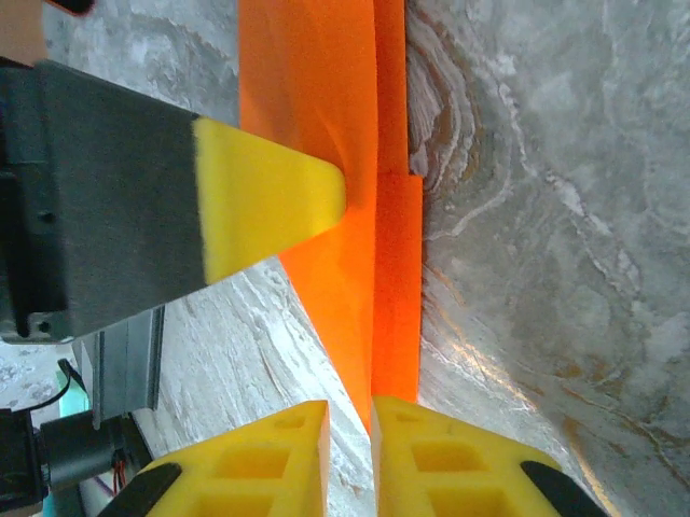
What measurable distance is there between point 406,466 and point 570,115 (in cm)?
7.4

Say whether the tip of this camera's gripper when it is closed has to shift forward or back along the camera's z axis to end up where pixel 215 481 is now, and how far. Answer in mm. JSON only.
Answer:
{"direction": "back", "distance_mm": 34}

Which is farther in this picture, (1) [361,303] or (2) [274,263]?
(2) [274,263]

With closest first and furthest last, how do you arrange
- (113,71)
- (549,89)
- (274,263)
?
(549,89) → (274,263) → (113,71)

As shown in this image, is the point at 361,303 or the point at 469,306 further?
the point at 361,303

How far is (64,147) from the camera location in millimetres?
84

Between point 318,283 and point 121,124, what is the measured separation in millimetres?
81

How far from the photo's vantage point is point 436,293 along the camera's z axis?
11.5cm

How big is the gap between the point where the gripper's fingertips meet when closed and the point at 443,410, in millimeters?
35

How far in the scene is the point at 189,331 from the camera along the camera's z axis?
261 mm

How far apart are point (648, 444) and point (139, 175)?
4.47 inches

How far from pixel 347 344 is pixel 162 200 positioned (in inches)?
3.01

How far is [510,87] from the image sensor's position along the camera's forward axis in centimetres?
9.4

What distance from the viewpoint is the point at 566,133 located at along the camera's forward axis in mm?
86

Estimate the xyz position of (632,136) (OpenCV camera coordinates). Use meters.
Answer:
(0.053, -0.023, 0.077)

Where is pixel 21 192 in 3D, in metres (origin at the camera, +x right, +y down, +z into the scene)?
(-0.070, -0.014, 0.089)

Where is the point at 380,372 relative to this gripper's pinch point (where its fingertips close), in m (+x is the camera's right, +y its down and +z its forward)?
(0.009, -0.002, 0.032)

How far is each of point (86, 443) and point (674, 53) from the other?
473mm

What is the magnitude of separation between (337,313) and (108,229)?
7.5cm

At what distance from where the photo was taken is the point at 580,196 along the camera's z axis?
85mm

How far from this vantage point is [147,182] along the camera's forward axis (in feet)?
0.283

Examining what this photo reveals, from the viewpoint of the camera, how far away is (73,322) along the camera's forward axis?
0.091 meters

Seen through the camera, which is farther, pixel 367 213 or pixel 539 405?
pixel 367 213

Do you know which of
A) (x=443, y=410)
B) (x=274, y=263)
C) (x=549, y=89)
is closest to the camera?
(x=549, y=89)

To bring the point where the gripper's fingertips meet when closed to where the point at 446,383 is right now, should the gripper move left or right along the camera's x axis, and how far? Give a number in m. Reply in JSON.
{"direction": "right", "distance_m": 0.026}

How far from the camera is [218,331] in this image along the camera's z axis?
0.743 feet

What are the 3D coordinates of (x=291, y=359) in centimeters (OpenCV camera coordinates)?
(-2.3, 4.1, 17.3)
